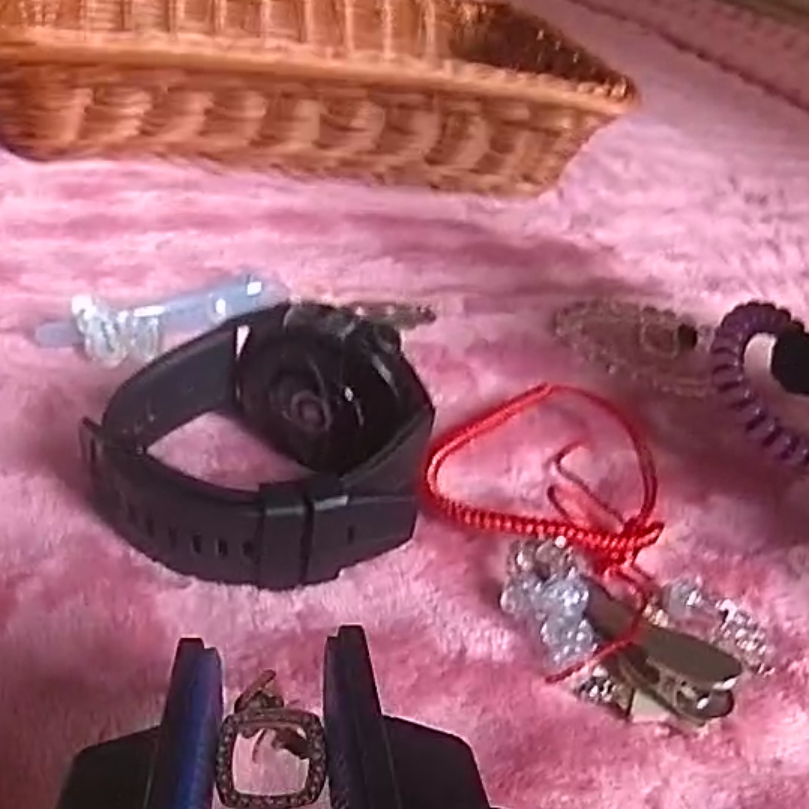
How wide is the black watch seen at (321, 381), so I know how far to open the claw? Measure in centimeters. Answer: 7.3 centimeters
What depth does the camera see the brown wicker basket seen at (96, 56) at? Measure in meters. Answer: 0.310 meters
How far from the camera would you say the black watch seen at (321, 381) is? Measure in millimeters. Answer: 208 millimeters
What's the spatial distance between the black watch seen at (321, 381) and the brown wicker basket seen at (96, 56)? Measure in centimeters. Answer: 17.8 centimeters
